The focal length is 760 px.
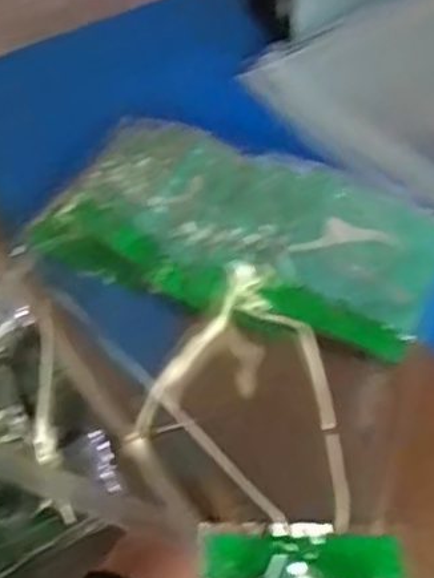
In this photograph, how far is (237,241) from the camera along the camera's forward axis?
53.7 cm

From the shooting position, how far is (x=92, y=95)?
839 mm

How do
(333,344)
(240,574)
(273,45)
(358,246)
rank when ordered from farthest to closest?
(273,45), (358,246), (333,344), (240,574)

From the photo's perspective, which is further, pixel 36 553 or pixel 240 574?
pixel 36 553

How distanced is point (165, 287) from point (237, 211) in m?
0.076

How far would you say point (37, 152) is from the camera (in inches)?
34.78

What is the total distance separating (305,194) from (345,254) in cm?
5.4

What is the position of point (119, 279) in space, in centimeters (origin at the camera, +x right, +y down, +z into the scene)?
(-7.0, -0.7, 54.8)

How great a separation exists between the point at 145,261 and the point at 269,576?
0.247 meters

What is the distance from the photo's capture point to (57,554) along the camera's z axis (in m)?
1.137

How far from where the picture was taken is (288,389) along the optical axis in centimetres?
60.0

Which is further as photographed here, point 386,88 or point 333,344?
point 386,88

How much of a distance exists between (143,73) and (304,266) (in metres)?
0.415

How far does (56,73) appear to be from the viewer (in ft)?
2.598

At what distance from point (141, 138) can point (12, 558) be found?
2.545 feet

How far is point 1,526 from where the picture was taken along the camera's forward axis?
3.780ft

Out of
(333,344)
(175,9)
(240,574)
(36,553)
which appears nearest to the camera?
(240,574)

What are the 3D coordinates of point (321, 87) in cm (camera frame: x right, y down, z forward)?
(10.4, -20.2, 74.2)

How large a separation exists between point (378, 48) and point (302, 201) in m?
0.304

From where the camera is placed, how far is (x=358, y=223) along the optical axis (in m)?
0.542

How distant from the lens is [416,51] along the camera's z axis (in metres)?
0.788

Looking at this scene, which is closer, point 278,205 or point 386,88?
point 278,205

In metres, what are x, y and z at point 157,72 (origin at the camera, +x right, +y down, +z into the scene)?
(-0.066, -0.244, 0.838)
